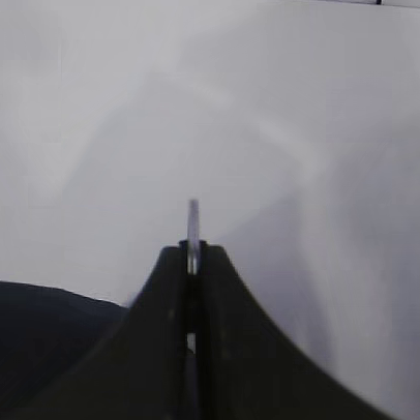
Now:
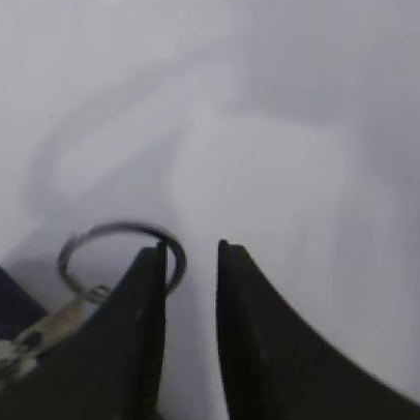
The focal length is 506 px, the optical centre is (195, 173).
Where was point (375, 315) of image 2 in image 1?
[356, 371]
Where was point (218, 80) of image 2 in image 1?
[252, 198]
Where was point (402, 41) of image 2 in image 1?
[376, 184]
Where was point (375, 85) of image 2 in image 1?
[358, 211]
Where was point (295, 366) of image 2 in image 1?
on the gripper
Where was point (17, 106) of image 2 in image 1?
[106, 205]
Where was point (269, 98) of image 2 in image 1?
[286, 214]
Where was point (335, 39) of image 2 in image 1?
[332, 179]
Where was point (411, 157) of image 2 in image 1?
[381, 261]
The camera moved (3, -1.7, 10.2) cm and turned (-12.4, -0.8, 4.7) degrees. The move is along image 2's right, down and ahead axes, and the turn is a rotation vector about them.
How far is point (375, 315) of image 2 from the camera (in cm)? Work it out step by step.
Match in image 1: (356, 371)
Lens distortion: small
With the camera's turn undone = (356, 371) rotated by (12.4, 0.8, -4.7) degrees = (365, 240)
Parallax in y = 240 - 315 = -75 px
Pixels from centre = 240 - 173 = 67 px
Depth = (focal length * move down - pixels from centre * move ahead) / parallax = (506 * (-1.7) - 67 * 10.2) / (-75) = (-860.2 - 683.4) / (-75) = -1543.6 / (-75) = 20.6 cm
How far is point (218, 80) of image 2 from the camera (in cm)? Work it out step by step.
Match in image 1: (252, 198)
Lens distortion: small
With the camera's turn undone = (252, 198) rotated by (12.4, 0.8, -4.7) degrees = (257, 83)
Parallax in x = 257 - 218 = 39 px
Pixels from centre = 257 - 195 = 62 px
Depth = (focal length * move right - pixels from centre * move ahead) / parallax = (506 * 3 - 62 * 10.2) / 39 = (1518 - 632.4) / 39 = 885.6 / 39 = 22.7 cm
